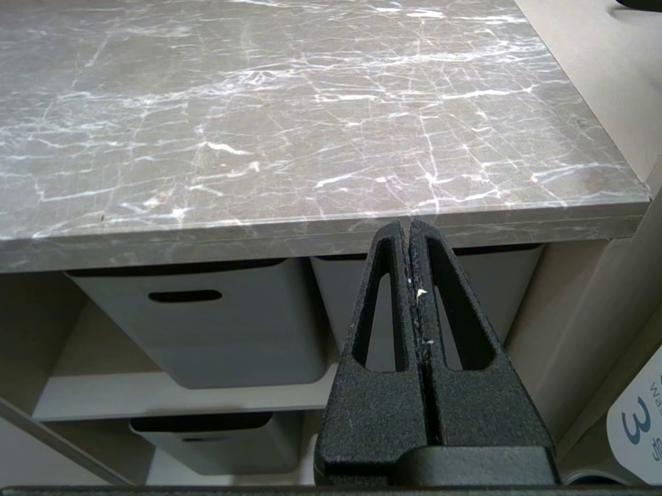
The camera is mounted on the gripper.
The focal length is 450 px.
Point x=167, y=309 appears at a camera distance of 0.511 m.
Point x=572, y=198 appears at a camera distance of 0.297 m.
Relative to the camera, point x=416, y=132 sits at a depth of 0.366 m.
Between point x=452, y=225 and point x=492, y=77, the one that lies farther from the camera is point x=492, y=77.
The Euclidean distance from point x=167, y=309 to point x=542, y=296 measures 0.415 m.
